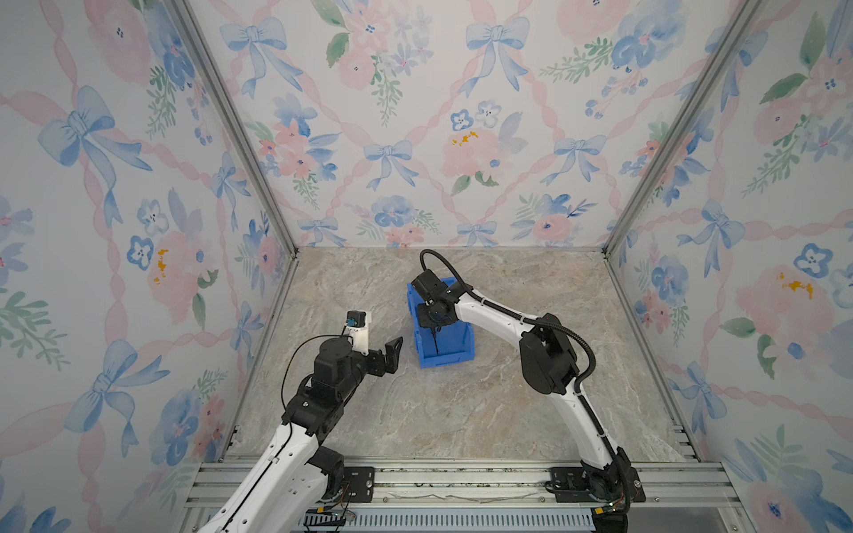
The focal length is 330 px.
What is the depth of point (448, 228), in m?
1.189
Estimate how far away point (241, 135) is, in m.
0.895
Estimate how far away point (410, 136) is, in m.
0.939
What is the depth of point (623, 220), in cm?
113.2
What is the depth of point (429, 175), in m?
1.036
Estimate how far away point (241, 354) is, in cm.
94.6
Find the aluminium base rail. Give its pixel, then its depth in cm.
(399, 484), 76.9 cm
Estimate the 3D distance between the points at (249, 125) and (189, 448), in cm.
81.8
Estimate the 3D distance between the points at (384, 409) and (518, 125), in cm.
84.8
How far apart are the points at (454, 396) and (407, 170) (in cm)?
67.6
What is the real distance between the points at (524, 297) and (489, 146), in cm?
48.3
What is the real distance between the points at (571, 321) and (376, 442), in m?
0.666
